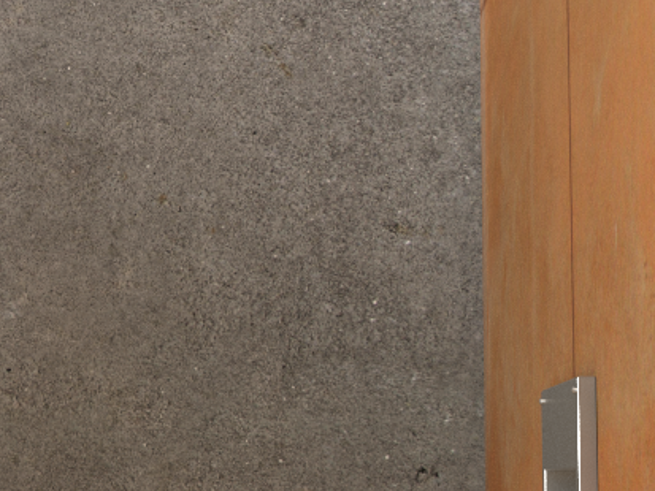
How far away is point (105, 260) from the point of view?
7.67 ft

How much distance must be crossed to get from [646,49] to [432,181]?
3.79 ft

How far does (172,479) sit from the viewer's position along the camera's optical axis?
228 centimetres

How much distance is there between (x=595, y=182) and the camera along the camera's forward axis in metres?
1.42

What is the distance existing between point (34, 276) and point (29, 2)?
0.48m

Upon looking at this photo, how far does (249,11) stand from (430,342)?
0.64 metres

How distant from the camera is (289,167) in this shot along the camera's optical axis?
93.2 inches

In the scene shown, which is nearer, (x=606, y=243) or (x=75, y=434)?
(x=606, y=243)

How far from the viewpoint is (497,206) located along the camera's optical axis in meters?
2.17

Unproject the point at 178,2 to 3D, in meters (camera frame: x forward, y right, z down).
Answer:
(2.41, -0.26, -0.41)

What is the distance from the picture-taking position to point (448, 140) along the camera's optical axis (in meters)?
2.38

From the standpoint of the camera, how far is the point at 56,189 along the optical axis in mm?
2356

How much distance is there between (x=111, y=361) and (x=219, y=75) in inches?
20.4

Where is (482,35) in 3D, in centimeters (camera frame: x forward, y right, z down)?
(237, 25, -34)

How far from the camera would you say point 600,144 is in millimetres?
1401

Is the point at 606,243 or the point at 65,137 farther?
the point at 65,137

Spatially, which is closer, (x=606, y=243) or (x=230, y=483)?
(x=606, y=243)

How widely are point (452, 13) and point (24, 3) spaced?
728mm

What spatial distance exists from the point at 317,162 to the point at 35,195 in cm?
48

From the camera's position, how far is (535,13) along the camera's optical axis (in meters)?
1.82

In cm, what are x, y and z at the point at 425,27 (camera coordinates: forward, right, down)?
(241, 16, -36)
